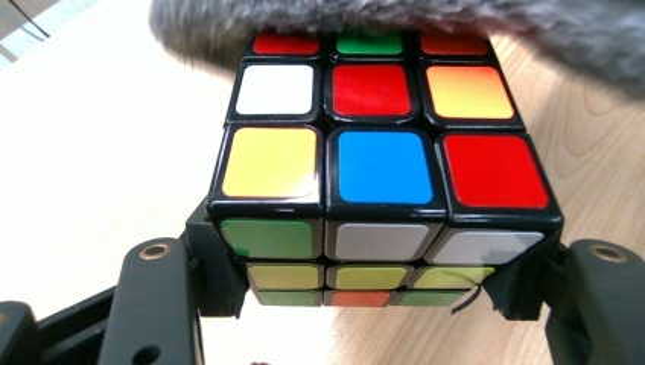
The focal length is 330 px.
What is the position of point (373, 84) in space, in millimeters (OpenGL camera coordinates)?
(12, 23, -77)

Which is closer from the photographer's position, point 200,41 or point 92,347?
point 92,347

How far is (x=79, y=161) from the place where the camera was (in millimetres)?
239

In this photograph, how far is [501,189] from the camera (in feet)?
0.210

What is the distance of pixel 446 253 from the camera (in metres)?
0.072

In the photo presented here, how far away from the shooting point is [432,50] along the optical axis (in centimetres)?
8.3

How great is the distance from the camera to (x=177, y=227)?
0.192 meters

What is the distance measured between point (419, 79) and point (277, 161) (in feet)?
0.130

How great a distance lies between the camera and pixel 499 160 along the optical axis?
0.067 m

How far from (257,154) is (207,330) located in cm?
12.7

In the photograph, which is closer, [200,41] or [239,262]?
[239,262]

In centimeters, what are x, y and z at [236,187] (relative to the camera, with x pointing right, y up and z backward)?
(-1.6, -0.1, -6.3)

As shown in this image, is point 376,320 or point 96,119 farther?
point 96,119

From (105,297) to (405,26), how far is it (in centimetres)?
9.4

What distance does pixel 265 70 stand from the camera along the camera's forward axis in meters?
0.079

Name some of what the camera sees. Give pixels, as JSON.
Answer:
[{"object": "grey cloth", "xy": [457, 23]}]

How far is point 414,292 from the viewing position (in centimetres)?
9.4

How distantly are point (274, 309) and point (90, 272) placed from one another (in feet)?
0.380
